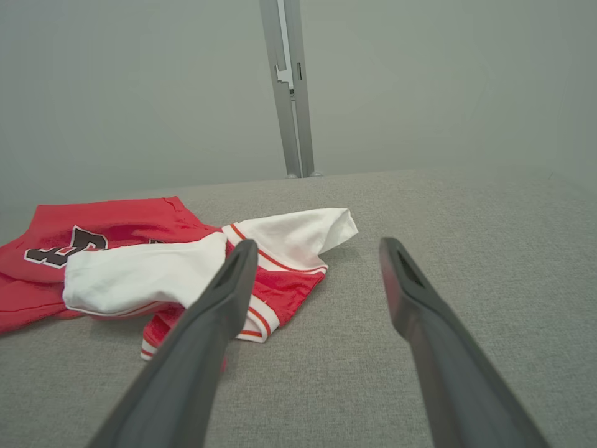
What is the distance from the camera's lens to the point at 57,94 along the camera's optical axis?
747 millimetres

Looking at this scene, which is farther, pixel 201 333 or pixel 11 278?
pixel 11 278

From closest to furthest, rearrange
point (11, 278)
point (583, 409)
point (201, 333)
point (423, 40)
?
point (201, 333) → point (583, 409) → point (11, 278) → point (423, 40)

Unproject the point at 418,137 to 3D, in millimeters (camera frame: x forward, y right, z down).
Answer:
(754, 299, -217)

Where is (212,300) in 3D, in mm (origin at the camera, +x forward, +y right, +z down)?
(81, -22, 20)

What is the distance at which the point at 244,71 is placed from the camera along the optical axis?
69.8 cm

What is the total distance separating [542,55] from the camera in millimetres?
628

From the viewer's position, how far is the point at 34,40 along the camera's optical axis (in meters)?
0.681

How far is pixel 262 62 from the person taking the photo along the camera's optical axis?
0.686m

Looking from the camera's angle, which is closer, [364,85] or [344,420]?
[344,420]

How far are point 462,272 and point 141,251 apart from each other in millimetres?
298

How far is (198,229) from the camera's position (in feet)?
1.124

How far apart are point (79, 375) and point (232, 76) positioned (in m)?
0.650

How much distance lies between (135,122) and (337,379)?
0.795 meters

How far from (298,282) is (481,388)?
0.222 m

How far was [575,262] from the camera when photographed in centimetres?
28.7

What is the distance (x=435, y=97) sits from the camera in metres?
0.697

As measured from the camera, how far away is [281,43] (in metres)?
0.662

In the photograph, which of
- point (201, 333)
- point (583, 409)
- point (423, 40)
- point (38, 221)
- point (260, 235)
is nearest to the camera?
point (201, 333)

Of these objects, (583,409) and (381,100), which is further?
(381,100)

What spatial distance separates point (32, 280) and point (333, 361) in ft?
0.993

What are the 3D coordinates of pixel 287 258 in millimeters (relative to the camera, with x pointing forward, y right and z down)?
(306, -11, 35)

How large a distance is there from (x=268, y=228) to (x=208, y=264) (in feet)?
0.236
